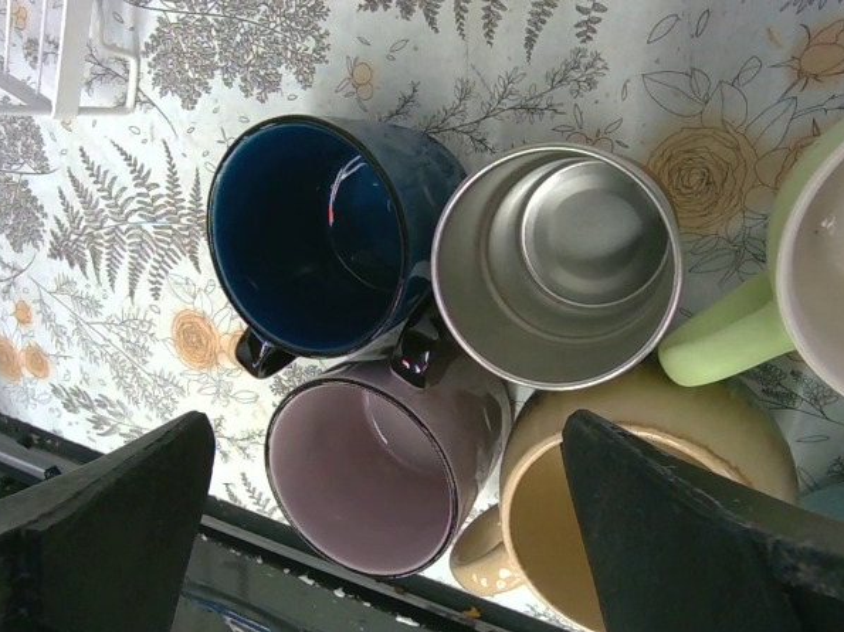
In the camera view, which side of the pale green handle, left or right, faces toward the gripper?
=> left
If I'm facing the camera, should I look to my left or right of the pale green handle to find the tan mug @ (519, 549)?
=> right
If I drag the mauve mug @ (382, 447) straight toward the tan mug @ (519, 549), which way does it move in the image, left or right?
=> right
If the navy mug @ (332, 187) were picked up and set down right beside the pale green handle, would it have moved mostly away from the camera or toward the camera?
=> toward the camera
